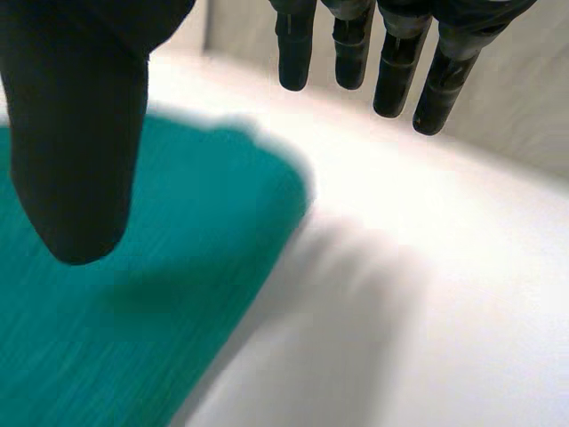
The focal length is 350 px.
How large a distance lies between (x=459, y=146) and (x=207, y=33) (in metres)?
0.634

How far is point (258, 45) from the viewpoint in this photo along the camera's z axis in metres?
0.773

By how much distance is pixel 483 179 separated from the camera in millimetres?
456

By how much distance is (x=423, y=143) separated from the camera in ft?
1.754

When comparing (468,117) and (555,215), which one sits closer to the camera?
(555,215)

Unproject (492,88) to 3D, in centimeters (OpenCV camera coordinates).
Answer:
(32.0, -18.5, 52.7)

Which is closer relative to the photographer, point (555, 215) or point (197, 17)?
point (555, 215)

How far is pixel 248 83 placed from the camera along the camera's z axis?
65.3cm

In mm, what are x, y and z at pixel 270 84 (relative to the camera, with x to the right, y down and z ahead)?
(-21, -247, 684)

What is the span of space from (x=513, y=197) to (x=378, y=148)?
0.173 m

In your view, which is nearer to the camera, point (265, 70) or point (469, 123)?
point (469, 123)

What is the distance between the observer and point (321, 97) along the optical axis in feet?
2.219

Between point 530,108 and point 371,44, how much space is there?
0.901 feet

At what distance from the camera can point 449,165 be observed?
47.5 cm

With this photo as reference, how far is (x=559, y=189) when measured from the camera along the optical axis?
1.616ft

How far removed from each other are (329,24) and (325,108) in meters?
0.185

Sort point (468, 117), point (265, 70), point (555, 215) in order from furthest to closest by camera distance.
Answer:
point (265, 70)
point (468, 117)
point (555, 215)

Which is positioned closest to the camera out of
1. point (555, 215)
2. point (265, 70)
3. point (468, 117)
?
point (555, 215)

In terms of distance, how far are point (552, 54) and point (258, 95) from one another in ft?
1.381

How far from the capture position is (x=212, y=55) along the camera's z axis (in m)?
0.845

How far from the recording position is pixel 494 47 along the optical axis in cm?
50.9

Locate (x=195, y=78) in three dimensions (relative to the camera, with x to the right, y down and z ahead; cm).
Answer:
(-14.8, -22.5, 59.7)

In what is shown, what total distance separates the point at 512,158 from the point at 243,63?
58.8 cm
